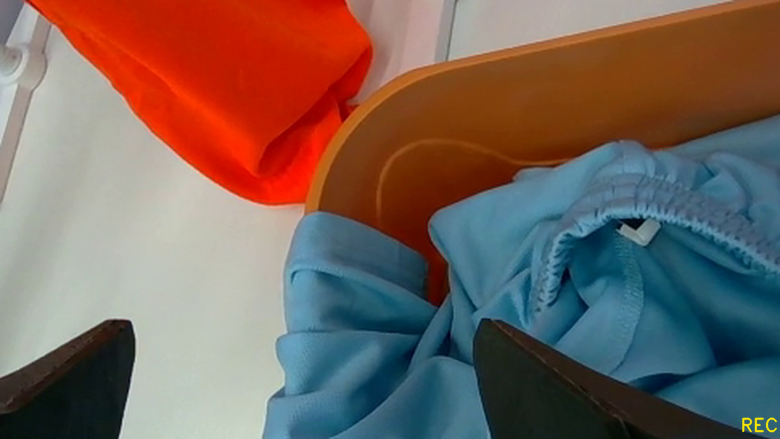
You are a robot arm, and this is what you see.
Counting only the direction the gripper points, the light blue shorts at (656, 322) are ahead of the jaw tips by 54 mm.
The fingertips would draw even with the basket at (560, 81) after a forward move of 170 mm.
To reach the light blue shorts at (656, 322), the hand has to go right.
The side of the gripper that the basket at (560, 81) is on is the right.
